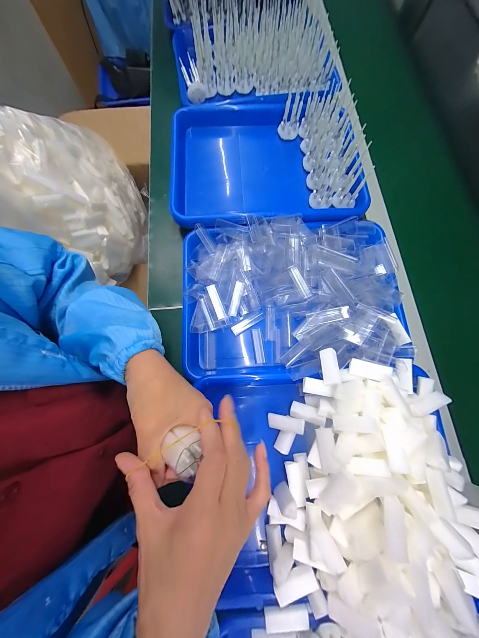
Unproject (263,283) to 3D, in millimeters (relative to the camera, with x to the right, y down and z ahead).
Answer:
(38, -56, 344)

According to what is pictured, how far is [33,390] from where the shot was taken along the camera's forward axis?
0.178m

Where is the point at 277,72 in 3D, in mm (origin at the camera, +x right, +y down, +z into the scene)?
(79, -511, 448)

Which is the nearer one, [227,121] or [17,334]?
[17,334]

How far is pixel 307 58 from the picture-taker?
17.15 inches

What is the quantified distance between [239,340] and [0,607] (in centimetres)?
29.7

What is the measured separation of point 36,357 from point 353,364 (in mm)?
332

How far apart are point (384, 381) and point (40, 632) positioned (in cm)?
36.2

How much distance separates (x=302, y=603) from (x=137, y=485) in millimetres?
241

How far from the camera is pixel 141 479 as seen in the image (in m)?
0.180

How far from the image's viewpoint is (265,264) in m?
0.347

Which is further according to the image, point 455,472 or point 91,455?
point 455,472

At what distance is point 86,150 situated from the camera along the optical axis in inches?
19.63

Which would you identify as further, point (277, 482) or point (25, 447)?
point (277, 482)

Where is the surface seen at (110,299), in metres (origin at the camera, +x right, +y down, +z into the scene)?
(-0.151, -0.023, 0.254)

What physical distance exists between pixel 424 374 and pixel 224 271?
0.322 meters

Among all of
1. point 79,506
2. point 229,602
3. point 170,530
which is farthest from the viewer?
point 229,602

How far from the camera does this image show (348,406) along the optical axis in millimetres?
257

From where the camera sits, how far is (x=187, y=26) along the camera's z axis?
0.488 m

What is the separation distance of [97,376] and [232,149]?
1.626ft

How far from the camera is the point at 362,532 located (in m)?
0.225

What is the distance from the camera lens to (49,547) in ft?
0.575

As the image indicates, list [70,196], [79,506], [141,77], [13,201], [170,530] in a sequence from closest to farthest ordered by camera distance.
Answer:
[170,530] < [79,506] < [13,201] < [70,196] < [141,77]
